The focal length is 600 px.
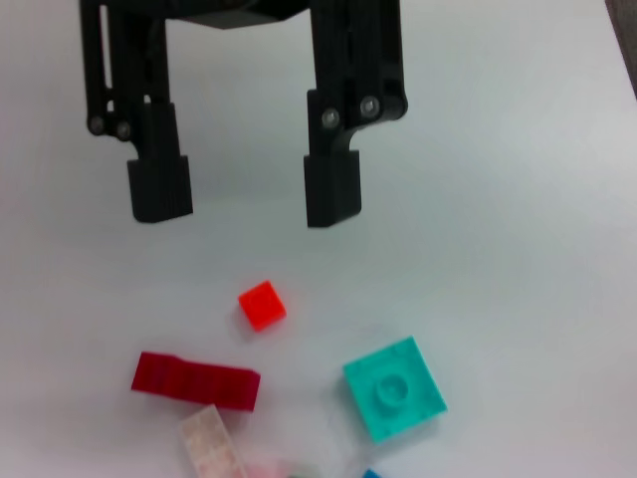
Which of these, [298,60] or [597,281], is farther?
[298,60]

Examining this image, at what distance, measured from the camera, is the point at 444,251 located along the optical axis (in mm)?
273

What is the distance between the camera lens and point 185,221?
0.278 m

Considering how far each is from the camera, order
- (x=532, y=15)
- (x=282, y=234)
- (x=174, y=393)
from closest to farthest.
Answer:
(x=174, y=393) < (x=282, y=234) < (x=532, y=15)

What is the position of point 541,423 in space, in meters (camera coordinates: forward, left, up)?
(0.246, -0.093, -0.073)

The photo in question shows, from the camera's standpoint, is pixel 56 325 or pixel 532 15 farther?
pixel 532 15

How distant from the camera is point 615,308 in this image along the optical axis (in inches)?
10.33

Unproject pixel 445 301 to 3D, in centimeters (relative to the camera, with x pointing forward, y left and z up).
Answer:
(26.5, -5.8, -2.5)

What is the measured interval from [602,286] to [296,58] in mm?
181

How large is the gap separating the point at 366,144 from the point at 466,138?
48 mm

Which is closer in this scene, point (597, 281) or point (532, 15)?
point (597, 281)

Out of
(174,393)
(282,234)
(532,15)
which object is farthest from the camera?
(532,15)

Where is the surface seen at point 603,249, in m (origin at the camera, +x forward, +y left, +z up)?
(0.272, -0.130, -0.003)

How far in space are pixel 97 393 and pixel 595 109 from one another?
263 millimetres

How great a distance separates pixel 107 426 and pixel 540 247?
20.0cm

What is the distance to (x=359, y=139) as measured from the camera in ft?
0.962

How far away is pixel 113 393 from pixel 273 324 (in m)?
0.071

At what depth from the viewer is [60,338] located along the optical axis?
259mm

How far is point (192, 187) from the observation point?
0.932 ft

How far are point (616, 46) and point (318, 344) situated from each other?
0.214 m

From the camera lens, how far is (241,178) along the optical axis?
28.6 centimetres

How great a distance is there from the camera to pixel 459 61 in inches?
12.15

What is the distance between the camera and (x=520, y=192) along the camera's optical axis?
282 millimetres
